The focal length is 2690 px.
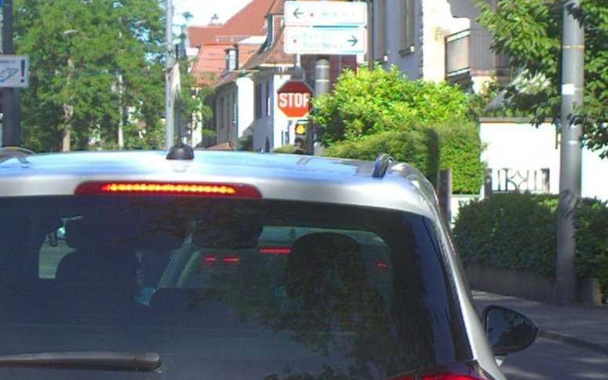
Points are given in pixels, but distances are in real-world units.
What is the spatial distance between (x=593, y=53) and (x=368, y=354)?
94.7 feet

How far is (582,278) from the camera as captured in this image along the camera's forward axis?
34864 millimetres

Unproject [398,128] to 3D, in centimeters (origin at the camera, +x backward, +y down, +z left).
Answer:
(-5778, -131, -202)

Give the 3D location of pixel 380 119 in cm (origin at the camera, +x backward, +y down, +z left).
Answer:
(-5693, -148, -160)

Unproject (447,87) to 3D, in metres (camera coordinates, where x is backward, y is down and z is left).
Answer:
(-59.81, -2.25, -3.16)

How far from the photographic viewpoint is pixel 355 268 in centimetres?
636

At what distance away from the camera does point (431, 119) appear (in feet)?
188

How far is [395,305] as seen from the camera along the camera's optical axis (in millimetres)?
6317

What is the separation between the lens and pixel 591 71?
34934 mm

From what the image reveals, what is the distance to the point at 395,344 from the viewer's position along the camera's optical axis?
632 cm

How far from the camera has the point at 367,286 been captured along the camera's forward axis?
6258 millimetres

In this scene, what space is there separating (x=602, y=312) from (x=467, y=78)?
115 feet

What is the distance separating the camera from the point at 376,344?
6318mm

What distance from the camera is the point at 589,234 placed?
3488 cm

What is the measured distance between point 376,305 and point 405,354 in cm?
13
